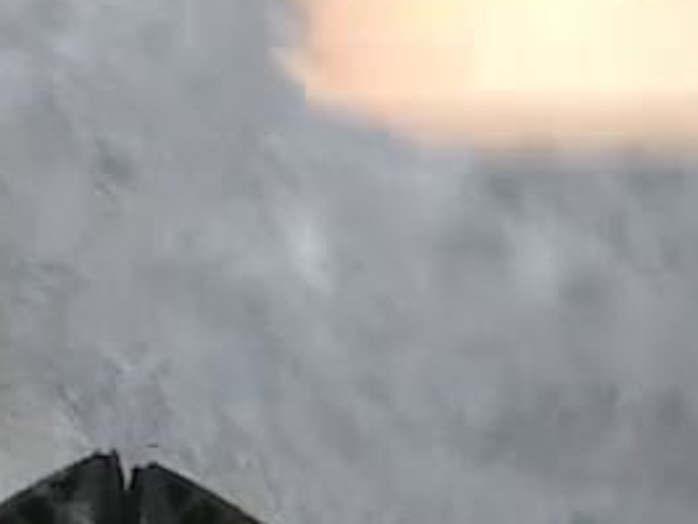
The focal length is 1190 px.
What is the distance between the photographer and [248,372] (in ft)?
0.60

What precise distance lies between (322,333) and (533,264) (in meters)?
0.03

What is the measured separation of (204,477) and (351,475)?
0.97 inches

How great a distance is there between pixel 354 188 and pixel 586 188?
0.03 metres

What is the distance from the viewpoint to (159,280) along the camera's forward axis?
0.18m

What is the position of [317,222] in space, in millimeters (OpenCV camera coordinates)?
(-4, -6, 171)

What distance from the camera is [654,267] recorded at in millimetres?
167

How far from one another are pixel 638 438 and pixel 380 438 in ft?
0.12

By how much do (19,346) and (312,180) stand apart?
2.33 inches

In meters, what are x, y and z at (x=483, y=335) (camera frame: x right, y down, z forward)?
(0.019, 0.011, 0.176)

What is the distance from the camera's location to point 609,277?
0.553ft

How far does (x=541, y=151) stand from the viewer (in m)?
0.16

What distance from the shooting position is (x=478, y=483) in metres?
0.19

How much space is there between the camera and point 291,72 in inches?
6.34

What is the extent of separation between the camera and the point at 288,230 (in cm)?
17.2

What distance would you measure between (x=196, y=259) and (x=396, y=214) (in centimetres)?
3.1

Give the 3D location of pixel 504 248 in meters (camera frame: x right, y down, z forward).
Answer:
(0.021, -0.002, 0.169)

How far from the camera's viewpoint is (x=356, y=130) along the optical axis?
16.3 centimetres
